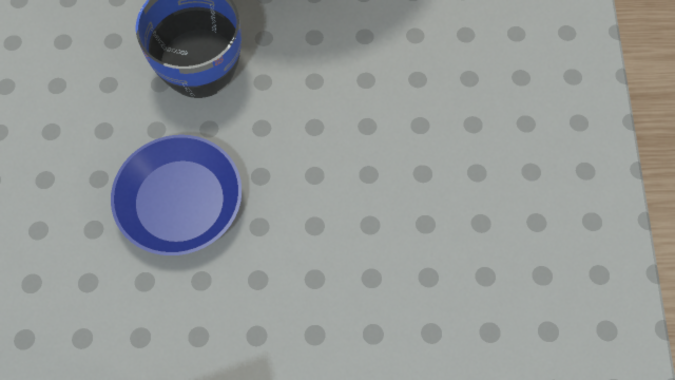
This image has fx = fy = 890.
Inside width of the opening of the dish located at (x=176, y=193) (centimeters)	6.8
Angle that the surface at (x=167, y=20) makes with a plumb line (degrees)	9
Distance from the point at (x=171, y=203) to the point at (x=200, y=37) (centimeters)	10.6
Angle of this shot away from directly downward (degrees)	23
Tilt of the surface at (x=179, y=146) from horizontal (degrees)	46
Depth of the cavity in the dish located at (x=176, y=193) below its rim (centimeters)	1.0
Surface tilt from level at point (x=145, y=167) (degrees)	45
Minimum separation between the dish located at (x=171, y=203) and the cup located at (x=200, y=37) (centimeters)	2.6
